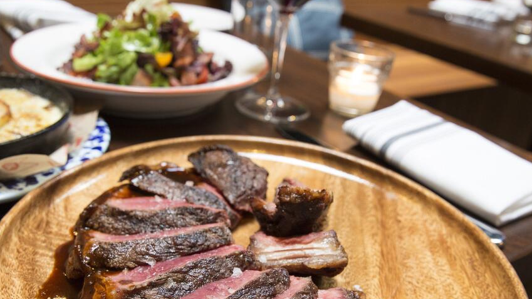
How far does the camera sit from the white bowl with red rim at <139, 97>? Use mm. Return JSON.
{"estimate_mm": 535}
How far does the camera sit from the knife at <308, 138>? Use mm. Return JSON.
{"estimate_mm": 559}
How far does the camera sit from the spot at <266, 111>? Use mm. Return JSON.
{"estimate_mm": 619}
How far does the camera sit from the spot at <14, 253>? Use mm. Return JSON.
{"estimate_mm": 392}
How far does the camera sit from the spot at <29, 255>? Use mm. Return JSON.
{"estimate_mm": 396}
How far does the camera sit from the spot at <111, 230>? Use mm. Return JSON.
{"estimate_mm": 405}
